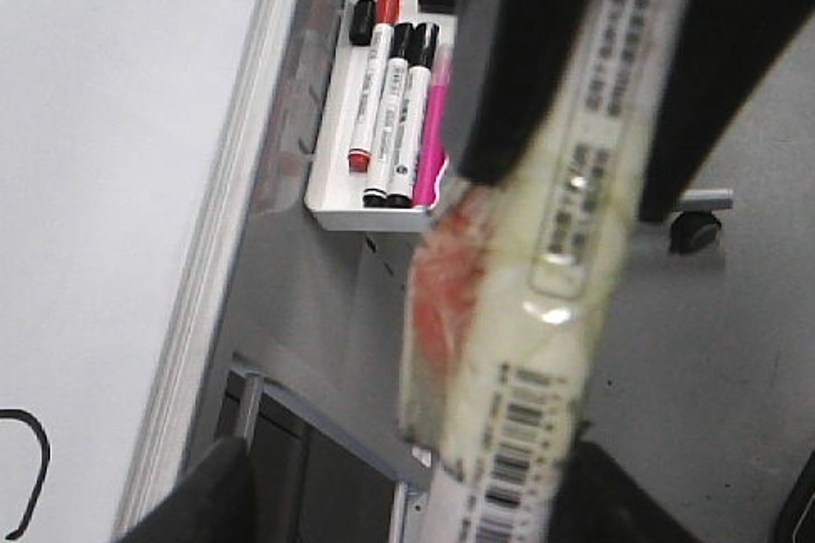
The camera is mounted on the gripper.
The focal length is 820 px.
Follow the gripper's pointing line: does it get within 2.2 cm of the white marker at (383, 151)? No.
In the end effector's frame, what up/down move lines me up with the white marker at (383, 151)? 4.2 cm down.
